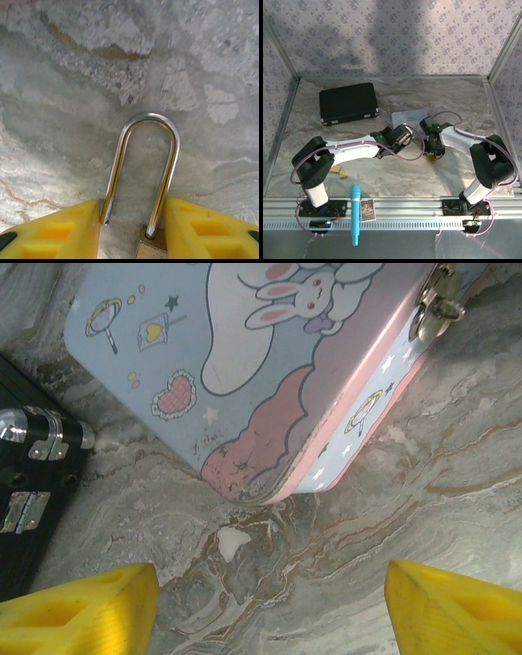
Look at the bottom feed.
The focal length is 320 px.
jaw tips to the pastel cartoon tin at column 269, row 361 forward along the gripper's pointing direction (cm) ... 2.9
